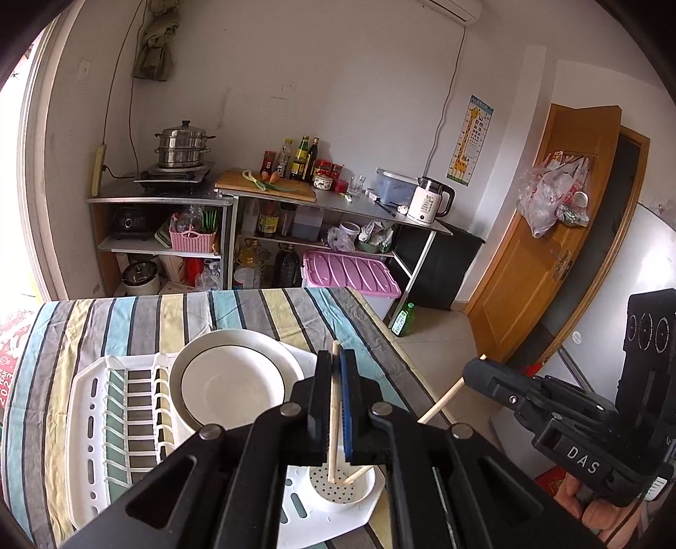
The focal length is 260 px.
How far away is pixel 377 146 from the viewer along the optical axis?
4.480 ft

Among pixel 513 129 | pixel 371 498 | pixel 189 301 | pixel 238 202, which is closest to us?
pixel 371 498

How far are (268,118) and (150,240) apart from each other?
2.893 ft

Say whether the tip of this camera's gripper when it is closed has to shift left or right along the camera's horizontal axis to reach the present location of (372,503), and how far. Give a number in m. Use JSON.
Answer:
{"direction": "right", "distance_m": 0.044}

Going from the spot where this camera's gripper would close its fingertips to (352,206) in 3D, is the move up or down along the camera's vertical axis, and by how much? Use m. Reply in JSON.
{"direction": "up", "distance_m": 0.426}

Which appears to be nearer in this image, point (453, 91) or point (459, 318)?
point (453, 91)

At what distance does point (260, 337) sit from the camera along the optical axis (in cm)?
31.2

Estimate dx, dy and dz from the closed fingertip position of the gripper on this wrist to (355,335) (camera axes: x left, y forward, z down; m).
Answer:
(-0.041, 0.351, 0.050)

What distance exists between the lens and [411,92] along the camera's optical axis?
3.893 ft

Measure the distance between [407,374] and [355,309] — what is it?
18.1cm

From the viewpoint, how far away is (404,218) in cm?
124.0

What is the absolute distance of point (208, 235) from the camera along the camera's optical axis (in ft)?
3.304

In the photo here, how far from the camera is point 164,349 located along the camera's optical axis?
33.2 centimetres

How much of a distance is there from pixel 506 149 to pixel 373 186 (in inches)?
45.19

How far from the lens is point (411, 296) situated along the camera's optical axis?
187.5 cm

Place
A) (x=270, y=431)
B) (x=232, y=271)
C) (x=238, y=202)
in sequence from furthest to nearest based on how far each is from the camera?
(x=232, y=271)
(x=238, y=202)
(x=270, y=431)

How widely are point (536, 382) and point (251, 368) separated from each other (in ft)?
0.946

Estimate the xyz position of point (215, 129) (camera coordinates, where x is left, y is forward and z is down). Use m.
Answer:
(0.641, 1.105, -0.874)

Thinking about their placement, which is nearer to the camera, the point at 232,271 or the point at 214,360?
the point at 214,360

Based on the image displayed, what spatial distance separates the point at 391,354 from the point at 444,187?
1.040 m

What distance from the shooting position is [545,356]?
118.1 centimetres

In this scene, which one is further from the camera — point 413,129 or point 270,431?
point 413,129

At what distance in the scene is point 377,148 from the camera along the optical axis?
137.4 cm

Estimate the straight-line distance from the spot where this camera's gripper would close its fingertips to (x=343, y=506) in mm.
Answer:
184

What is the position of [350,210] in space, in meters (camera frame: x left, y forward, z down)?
(-0.072, 1.108, -0.352)

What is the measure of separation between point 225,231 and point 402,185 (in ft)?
3.116

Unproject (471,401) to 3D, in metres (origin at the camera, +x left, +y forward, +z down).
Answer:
(-0.805, 1.267, 0.648)
